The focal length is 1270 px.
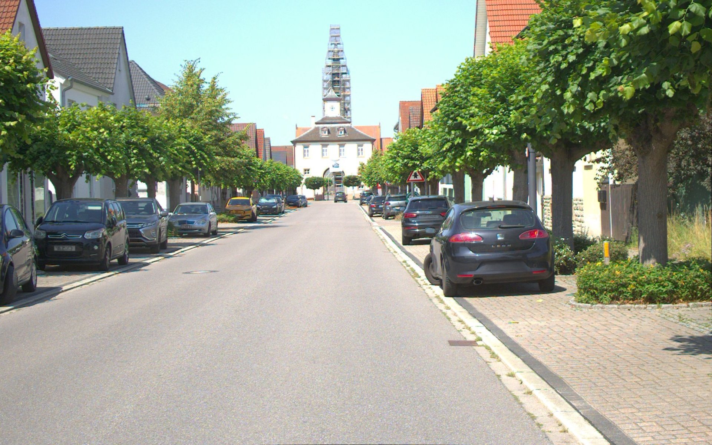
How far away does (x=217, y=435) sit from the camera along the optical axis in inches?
325

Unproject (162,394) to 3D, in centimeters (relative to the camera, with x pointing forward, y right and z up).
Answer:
(1002, -151, -138)

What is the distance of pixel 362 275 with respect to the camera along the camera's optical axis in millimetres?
25171

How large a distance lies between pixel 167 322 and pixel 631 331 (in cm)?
573

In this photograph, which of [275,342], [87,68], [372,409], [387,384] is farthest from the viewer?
[87,68]

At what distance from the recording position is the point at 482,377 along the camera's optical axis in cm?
1101

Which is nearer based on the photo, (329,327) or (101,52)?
(329,327)

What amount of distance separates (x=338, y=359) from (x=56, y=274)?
16.0m

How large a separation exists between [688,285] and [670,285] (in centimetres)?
22

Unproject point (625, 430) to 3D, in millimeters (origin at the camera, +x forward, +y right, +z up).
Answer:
(8423, 1799, -1400)

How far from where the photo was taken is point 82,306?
63.1 ft

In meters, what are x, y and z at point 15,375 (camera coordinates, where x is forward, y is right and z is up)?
(11.42, -3.04, -1.40)

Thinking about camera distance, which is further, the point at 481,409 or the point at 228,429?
the point at 481,409

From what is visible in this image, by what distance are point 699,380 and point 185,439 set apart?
445cm

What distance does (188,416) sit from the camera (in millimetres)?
8979

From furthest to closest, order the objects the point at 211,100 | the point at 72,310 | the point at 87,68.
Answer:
the point at 211,100, the point at 87,68, the point at 72,310

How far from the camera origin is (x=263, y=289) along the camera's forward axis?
21.1 metres

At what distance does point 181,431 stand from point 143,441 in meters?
0.43

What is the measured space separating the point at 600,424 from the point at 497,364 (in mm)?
3335

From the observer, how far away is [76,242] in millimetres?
28156

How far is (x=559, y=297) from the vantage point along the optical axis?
61.9 ft

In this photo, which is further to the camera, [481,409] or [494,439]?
[481,409]

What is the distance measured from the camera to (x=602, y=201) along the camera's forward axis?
122 feet
